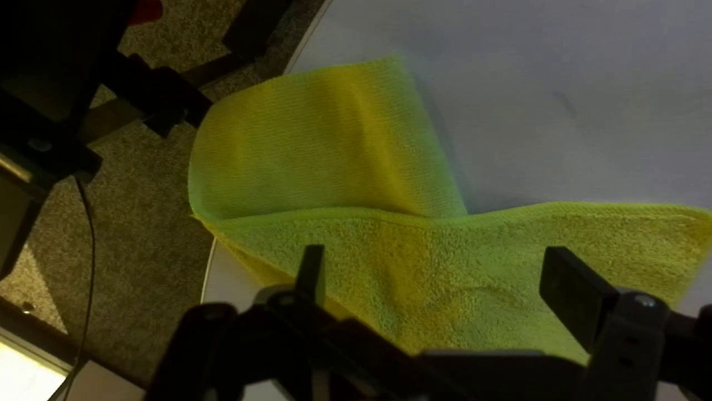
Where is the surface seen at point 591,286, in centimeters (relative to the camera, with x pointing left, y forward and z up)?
(-7.2, 12.7, -2.6)

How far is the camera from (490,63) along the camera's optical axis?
19.4 centimetres

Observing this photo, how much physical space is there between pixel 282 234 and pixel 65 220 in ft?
4.839

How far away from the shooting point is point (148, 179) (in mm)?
1250

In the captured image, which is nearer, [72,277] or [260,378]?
[260,378]

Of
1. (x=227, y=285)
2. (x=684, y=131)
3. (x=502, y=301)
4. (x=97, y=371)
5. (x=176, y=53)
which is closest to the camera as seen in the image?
(x=684, y=131)

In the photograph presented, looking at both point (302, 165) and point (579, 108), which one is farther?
point (302, 165)

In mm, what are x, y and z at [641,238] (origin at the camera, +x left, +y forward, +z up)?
(-157, 227, -20)

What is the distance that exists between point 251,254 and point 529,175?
0.557ft

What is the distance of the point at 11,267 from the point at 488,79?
0.346 meters

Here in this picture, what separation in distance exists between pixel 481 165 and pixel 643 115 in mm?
78

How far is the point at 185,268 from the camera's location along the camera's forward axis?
4.654 ft

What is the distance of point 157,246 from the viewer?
138.5 cm

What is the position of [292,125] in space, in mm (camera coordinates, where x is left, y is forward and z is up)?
(36, 221, 42)

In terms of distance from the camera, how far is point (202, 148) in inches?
9.26

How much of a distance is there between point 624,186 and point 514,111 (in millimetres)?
75

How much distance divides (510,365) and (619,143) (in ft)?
0.537

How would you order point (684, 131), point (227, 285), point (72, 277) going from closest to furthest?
point (684, 131) → point (227, 285) → point (72, 277)

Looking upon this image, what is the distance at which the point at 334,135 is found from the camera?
0.221 m

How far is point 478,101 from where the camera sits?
204mm

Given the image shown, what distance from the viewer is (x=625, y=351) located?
3.45 inches

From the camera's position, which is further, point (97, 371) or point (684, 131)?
point (97, 371)

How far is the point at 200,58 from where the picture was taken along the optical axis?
104.9 cm
